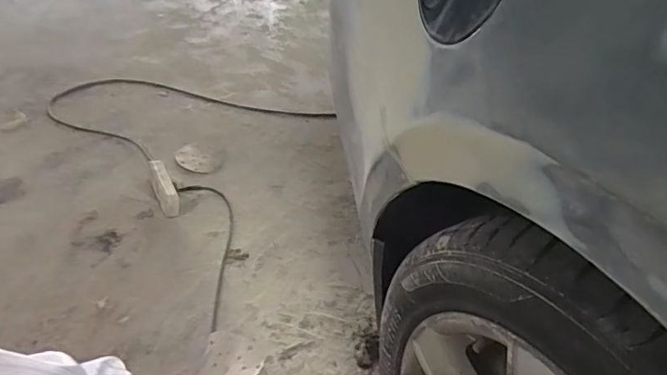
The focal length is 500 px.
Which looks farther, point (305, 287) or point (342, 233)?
point (342, 233)

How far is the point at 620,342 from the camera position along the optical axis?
1.015 feet

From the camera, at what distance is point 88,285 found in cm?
114.9

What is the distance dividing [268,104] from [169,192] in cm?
58.1

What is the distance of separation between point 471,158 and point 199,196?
1.027 m

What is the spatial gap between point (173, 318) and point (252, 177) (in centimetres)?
41.4

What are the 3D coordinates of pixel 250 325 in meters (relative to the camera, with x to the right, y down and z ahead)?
(-0.164, 0.278, 1.013)

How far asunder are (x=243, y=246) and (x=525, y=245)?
863 millimetres

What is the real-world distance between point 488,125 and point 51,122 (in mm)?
1572

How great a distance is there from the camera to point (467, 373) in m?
0.526

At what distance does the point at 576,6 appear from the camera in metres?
0.301

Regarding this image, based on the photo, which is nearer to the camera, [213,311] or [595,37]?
[595,37]

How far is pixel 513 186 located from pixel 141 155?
1232 millimetres

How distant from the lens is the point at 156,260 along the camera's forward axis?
3.883ft

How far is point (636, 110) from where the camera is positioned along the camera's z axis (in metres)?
0.248

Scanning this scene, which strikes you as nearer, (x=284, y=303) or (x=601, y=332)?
(x=601, y=332)

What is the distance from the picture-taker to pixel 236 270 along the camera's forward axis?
1122 millimetres

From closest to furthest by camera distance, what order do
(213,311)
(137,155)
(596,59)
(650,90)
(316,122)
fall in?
(650,90) < (596,59) < (213,311) < (137,155) < (316,122)

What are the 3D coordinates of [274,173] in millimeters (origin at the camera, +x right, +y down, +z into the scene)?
(-156, -37, 1373)

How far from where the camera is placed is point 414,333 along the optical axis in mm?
595

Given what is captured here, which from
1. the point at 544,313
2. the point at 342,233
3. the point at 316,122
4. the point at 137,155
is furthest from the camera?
the point at 316,122

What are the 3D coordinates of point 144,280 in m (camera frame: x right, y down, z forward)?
(-0.412, 0.208, 1.140)

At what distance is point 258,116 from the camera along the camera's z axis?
1.606 m
